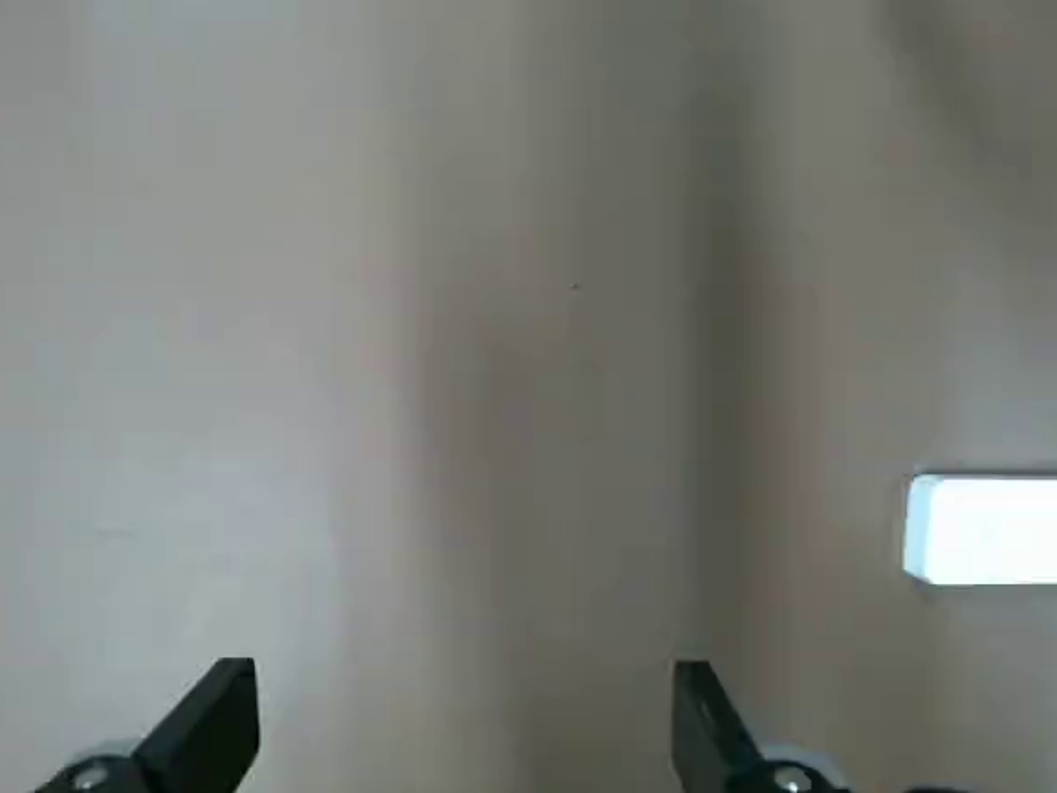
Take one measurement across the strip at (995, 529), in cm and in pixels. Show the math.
True size ≈ 9.4 cm
Opposite edges: (995, 471), (995, 585)
Size in the image = 585 - 471 = 114 px
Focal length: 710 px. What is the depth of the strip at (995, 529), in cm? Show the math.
Depth = focal length * true size / size in the image = 710 * 9.4 / 114 = 58.5 cm
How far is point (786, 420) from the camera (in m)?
0.566
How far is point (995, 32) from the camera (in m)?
0.568
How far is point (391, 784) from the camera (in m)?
0.539
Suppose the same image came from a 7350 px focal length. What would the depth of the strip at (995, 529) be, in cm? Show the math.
Depth = focal length * true size / size in the image = 7350 * 9.4 / 114 = 606.1 cm
